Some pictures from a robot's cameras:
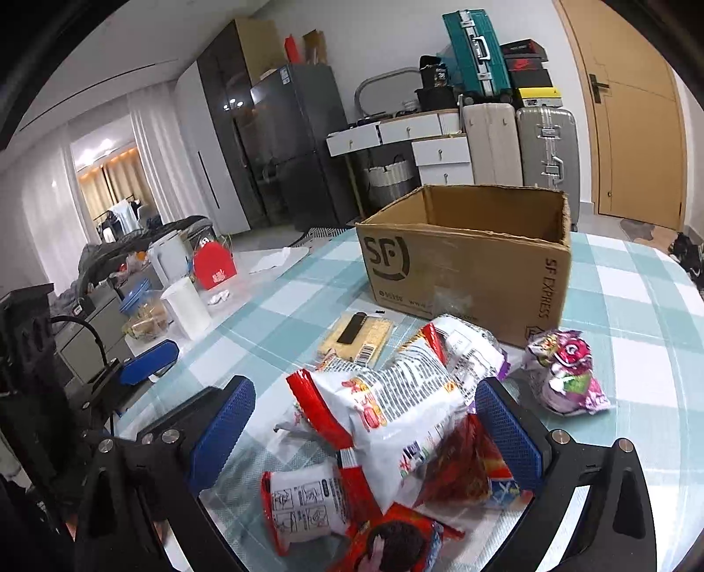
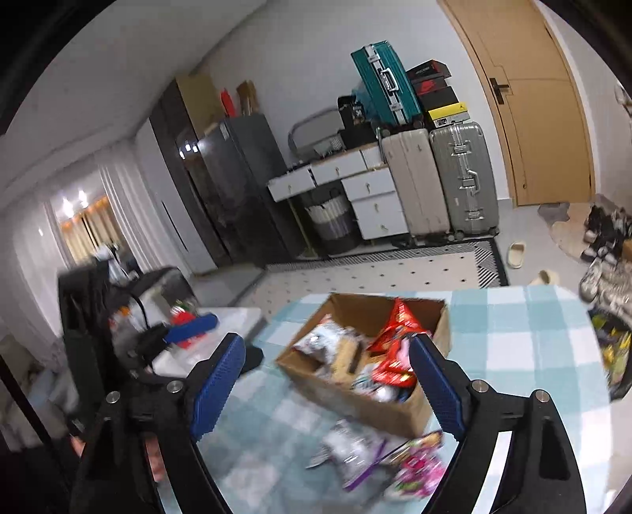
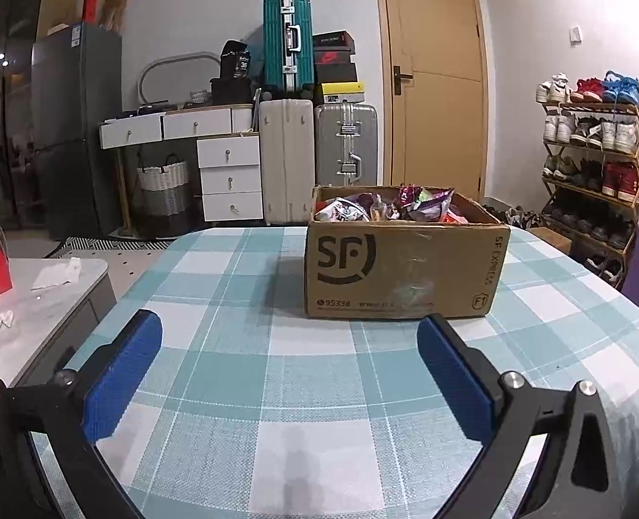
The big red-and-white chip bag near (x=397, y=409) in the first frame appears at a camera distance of 0.13 m.
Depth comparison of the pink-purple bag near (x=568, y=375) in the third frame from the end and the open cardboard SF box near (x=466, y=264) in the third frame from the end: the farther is the open cardboard SF box.
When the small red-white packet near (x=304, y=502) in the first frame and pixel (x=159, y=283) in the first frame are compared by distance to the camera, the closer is the small red-white packet near (x=304, y=502) in the first frame.
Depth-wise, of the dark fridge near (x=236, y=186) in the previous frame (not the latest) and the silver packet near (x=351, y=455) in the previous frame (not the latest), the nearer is the silver packet.
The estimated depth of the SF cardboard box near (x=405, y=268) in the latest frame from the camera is 0.31 m.
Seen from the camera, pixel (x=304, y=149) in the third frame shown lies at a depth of 1.85 m.
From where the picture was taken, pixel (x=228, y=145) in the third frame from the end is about 2.31 m away.
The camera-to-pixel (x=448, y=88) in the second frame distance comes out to 1.20 m.
